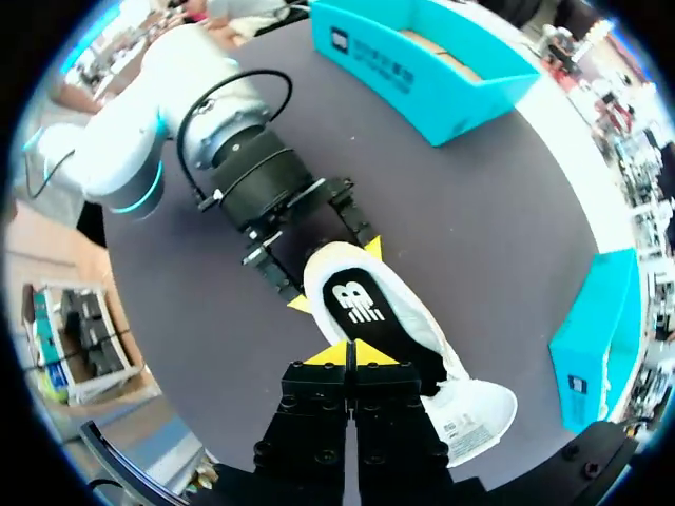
estimated depth of the insole near (359, 306) (inches) = 9.0
depth of the surface at (455, 91) (inches) = 7.3
the surface at (415, 222) or the surface at (418, 408) in front = surface at (418, 408)
